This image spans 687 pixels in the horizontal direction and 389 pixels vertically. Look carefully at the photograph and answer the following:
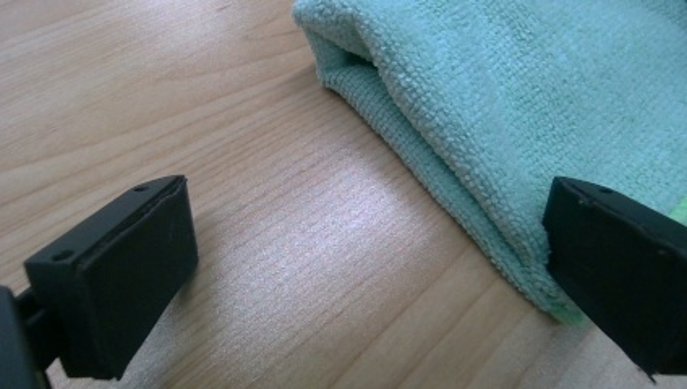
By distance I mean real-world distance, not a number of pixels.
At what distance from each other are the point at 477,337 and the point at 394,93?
0.067 m

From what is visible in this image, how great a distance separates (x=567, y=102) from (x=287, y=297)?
3.73 inches

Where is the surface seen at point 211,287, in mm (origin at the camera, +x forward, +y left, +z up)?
(92, 35, -24)

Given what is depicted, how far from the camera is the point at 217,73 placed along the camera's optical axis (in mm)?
120

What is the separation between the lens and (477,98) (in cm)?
9.1

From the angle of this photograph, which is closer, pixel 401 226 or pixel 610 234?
pixel 610 234

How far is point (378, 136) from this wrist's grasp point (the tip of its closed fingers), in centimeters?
2.1

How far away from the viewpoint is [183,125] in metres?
0.111

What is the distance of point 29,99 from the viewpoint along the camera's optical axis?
112 millimetres

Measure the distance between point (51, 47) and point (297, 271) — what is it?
118 millimetres

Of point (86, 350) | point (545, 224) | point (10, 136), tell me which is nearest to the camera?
point (86, 350)

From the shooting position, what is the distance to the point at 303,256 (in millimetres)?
97

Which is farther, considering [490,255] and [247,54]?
[247,54]

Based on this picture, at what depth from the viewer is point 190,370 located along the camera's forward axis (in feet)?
0.277

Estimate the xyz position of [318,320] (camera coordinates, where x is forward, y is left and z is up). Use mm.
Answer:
(90, 7, -32)

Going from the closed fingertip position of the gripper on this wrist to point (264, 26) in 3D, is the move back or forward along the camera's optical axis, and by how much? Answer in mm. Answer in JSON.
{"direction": "forward", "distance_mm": 19}

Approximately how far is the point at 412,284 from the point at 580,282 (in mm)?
39

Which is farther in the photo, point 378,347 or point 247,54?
point 247,54

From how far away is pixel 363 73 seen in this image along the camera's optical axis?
102 millimetres

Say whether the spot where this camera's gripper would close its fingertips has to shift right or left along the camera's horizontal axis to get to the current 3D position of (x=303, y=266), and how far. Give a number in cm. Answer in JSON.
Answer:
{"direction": "left", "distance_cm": 2.1}

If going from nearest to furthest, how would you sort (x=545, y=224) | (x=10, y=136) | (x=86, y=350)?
(x=86, y=350)
(x=545, y=224)
(x=10, y=136)

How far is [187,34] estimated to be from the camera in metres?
0.127

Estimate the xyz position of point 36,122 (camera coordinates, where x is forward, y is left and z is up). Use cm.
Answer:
(10.9, 9.6, 2.3)

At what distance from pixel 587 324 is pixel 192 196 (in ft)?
0.377

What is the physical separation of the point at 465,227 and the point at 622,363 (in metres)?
0.052

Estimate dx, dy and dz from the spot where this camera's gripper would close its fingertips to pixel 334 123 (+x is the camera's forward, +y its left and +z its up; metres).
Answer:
(0.003, 0.013, 0.025)

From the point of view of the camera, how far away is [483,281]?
0.097m
